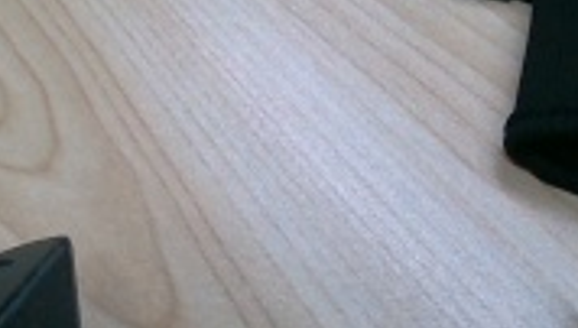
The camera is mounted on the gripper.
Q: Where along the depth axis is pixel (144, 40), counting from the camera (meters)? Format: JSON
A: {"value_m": 0.13}
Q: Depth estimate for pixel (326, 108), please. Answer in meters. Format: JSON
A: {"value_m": 0.13}
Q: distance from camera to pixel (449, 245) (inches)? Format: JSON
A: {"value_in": 4}
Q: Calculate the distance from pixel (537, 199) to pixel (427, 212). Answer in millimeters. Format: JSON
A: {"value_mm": 19}
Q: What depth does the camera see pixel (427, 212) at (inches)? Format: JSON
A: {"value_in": 5}
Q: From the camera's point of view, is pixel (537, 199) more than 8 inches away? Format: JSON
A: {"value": false}
